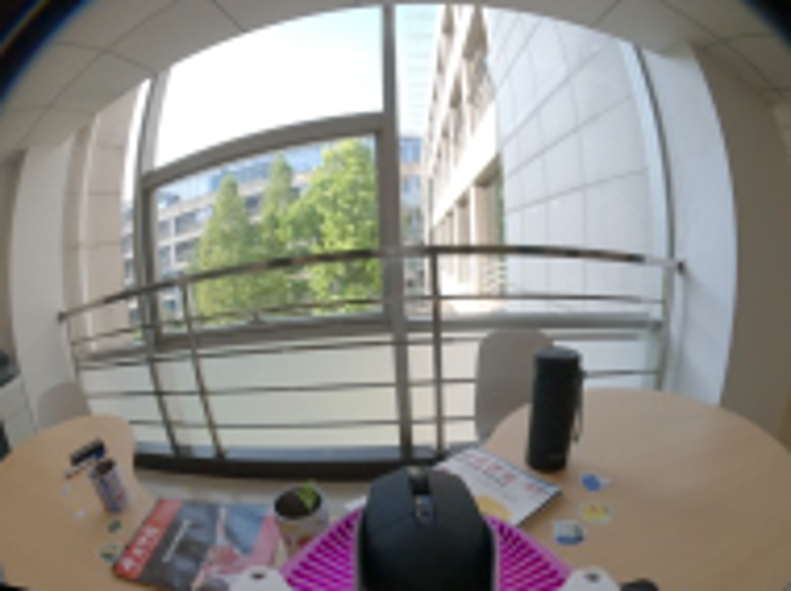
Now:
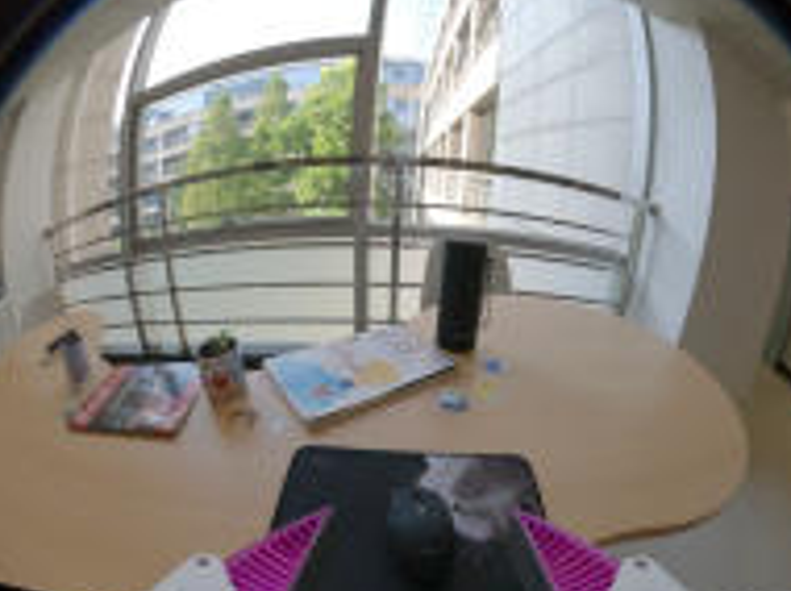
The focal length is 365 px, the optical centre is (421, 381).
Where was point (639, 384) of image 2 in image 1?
[720, 469]
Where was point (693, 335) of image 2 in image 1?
[733, 390]
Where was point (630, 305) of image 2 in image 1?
[668, 371]
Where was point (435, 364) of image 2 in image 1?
[537, 492]
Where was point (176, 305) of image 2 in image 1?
[208, 408]
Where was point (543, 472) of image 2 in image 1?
[668, 590]
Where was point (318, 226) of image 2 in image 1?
[352, 325]
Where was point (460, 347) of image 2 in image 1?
[554, 466]
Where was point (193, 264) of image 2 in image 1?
[223, 364]
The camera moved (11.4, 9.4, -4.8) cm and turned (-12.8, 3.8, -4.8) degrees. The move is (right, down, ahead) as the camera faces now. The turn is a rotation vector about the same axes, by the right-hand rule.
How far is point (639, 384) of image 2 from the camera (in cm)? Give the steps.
In image 1: (720, 469)
Lens distortion: too large to triangulate
Depth by eye ≈ 63.8 cm
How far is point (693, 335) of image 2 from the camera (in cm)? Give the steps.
In image 1: (733, 390)
Lens distortion: too large to triangulate
Depth by eye ≈ 143.5 cm
